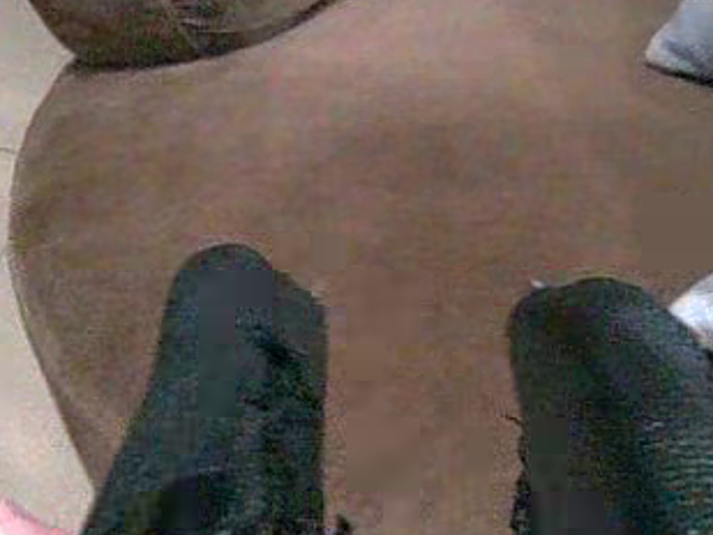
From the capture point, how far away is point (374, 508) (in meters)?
0.318

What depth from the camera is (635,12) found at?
1.644 ft

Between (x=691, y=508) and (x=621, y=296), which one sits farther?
(x=621, y=296)

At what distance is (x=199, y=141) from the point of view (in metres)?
0.441

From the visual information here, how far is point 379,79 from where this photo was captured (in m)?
0.461

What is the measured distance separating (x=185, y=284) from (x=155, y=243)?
32.0 cm

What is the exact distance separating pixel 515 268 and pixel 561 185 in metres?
0.051

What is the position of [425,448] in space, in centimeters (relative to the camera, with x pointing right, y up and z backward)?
(2.4, -6.1, -32.4)

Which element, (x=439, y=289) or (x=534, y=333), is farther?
(x=439, y=289)

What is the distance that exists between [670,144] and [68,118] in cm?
29.8

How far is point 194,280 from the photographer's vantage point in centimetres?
9.0

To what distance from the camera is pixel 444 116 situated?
0.431 meters

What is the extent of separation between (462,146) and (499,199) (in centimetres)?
3.9

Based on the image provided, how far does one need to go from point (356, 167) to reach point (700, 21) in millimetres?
173

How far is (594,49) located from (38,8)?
0.955 feet

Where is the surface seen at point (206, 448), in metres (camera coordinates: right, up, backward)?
(-0.010, -0.012, -0.065)

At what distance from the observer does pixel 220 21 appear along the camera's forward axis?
0.492 m

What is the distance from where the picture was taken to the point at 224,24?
0.494 m

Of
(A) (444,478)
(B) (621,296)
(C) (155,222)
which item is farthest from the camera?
(C) (155,222)

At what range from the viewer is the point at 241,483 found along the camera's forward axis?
0.064 meters

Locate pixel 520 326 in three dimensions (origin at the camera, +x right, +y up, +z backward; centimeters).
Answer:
(1.7, -0.6, -9.6)

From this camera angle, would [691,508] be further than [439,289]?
No

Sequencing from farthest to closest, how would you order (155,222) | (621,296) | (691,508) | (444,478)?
(155,222) > (444,478) > (621,296) > (691,508)
